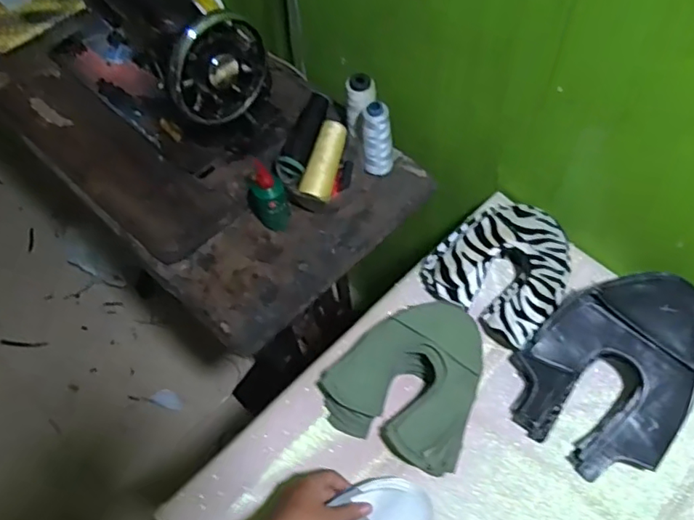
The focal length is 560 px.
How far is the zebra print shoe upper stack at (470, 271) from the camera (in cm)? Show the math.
Opposite edges: (543, 211), (468, 311)
Real size ~ 16.0 cm
Size in pixels = sqrt((543 - 468)**2 + (311 - 211)**2) = 125 px
Depth = focal length * real size / size in pixels = 560 * 16.0 / 125 = 71.7 cm
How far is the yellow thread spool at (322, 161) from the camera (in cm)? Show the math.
Opposite edges: (341, 123), (311, 200)
Real size ~ 11.6 cm
Size in pixels = sqrt((341 - 311)**2 + (200 - 123)**2) = 83 px
Depth = focal length * real size / size in pixels = 560 * 11.6 / 83 = 78.3 cm
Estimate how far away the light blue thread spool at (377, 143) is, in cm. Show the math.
Opposite edges: (374, 100), (380, 177)
Real size ~ 10.8 cm
Size in pixels = sqrt((380 - 374)**2 + (177 - 100)**2) = 77 px
Depth = focal length * real size / size in pixels = 560 * 10.8 / 77 = 78.5 cm
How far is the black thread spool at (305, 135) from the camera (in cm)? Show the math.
Opposite edges: (323, 95), (282, 182)
Real size ~ 13.2 cm
Size in pixels = sqrt((323 - 282)**2 + (182 - 95)**2) = 96 px
Depth = focal length * real size / size in pixels = 560 * 13.2 / 96 = 77.0 cm
